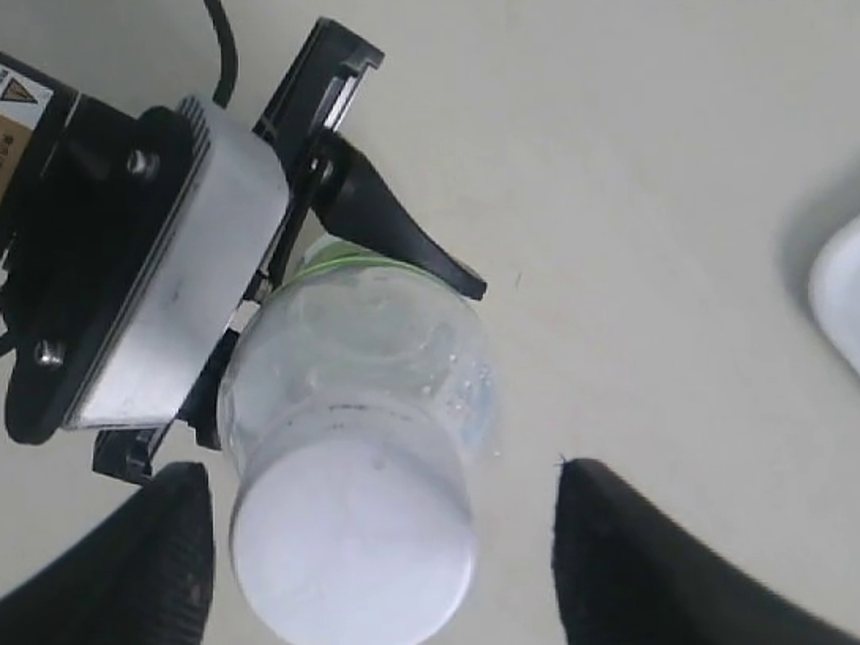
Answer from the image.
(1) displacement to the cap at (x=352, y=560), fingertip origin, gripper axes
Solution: left by 5 mm / down by 5 mm / back by 3 mm
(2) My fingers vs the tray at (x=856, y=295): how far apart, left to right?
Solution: right by 210 mm
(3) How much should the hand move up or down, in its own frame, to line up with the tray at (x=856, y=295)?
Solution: down by 43 mm
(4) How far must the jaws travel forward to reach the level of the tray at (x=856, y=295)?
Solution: 219 mm
